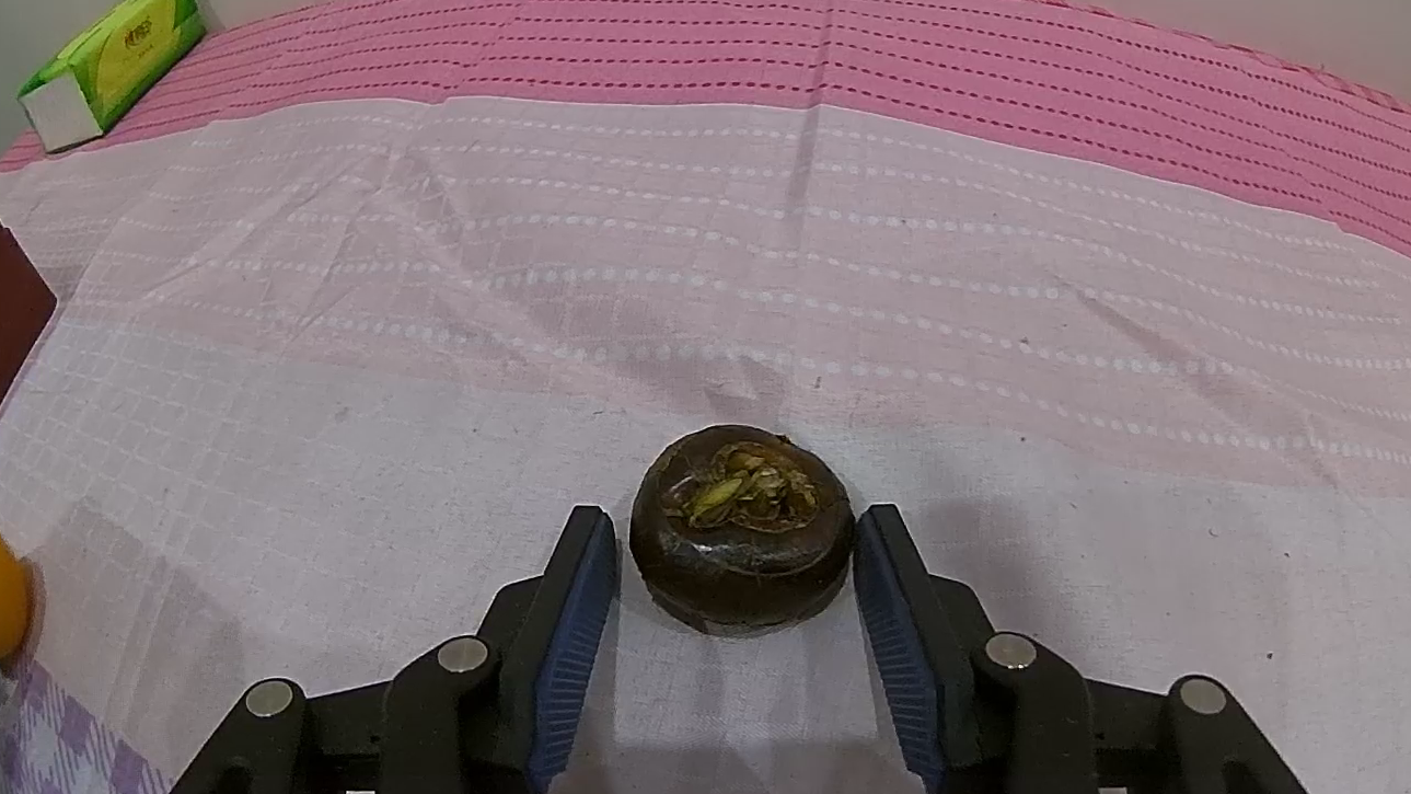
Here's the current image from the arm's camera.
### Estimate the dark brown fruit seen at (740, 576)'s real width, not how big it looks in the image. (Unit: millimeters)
38 mm

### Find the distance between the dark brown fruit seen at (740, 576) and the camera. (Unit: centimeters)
10.2 cm

